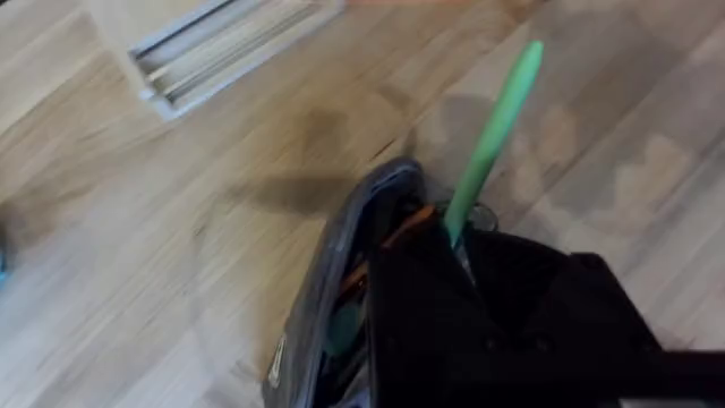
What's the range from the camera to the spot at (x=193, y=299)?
about 0.353 m
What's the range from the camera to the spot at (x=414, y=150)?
about 0.384 m
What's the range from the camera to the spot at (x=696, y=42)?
about 0.426 m
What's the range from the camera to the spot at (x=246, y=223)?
about 0.363 m
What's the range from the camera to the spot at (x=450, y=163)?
about 0.386 m
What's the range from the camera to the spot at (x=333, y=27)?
about 0.388 m
